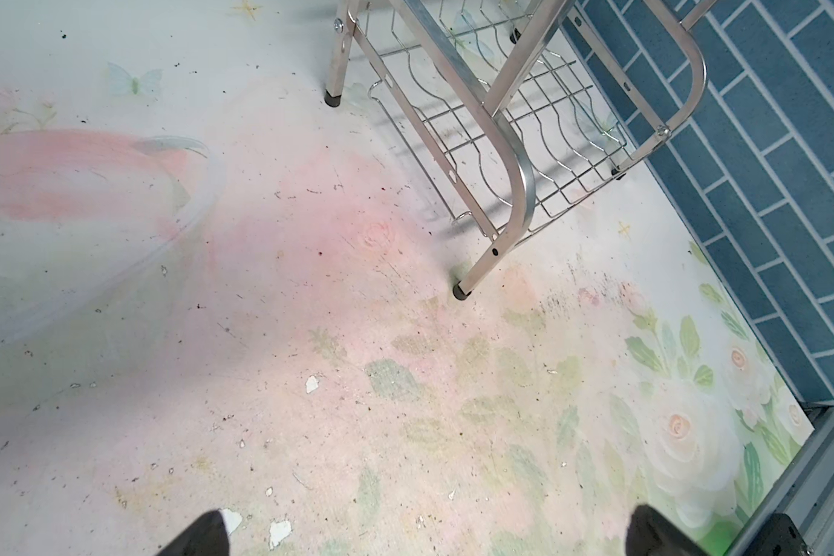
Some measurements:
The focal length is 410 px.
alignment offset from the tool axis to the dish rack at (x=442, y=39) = 10 mm right, 102 mm up.
